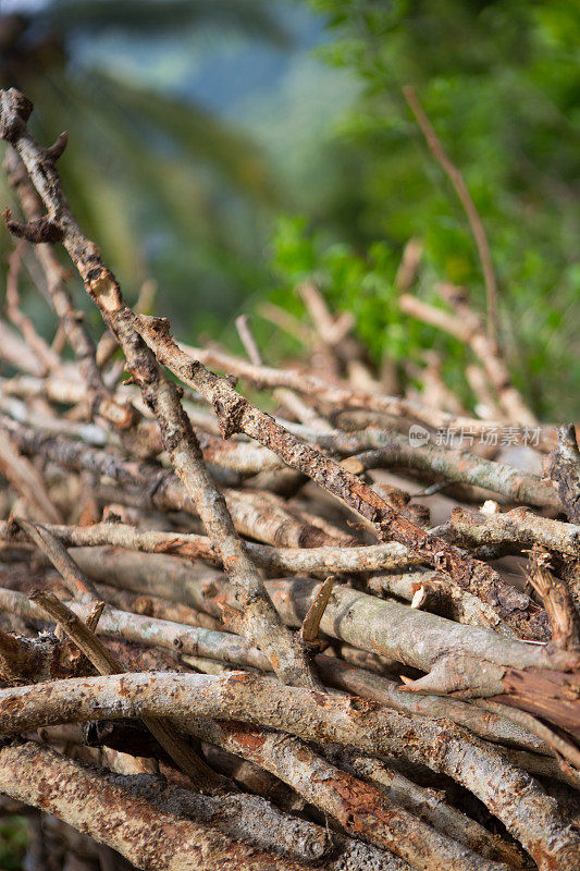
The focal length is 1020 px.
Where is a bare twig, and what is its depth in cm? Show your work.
Position in the image: (466, 205)
Edge pixels: (409, 85), (496, 340)
Apparent span = sqrt((496 - 409)^2 + (340 - 85)^2) = 269 px
Actual span ≈ 49.2 cm
Distance = focal length * actual span / apparent span = 1020 * 49.2 / 269 = 186.6 cm
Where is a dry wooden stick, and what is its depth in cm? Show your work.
Position in the image: (333, 479)
Edge pixels: (137, 326), (529, 623)
Apparent span = sqrt((529 - 137)^2 + (623 - 326)^2) = 492 px
Actual span ≈ 50.3 cm
Distance = focal length * actual span / apparent span = 1020 * 50.3 / 492 = 104.3 cm
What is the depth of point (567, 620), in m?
0.91
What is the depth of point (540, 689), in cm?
90.7
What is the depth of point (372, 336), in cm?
239.5
